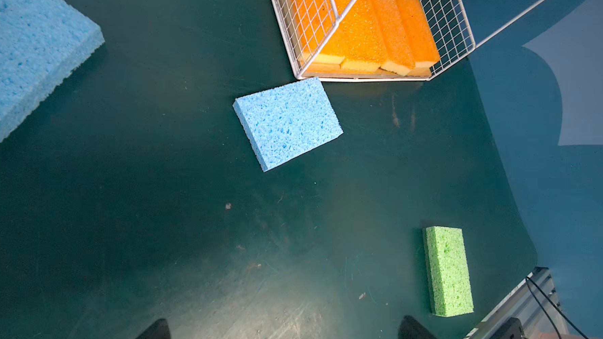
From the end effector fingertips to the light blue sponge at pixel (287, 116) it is 7.9 in.
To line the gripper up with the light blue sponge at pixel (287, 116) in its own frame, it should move 0.2 in right and 1.8 in up.
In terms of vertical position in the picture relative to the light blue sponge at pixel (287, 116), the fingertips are further down.
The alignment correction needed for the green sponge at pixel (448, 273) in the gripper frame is 9.1 in right and 5.9 in down.
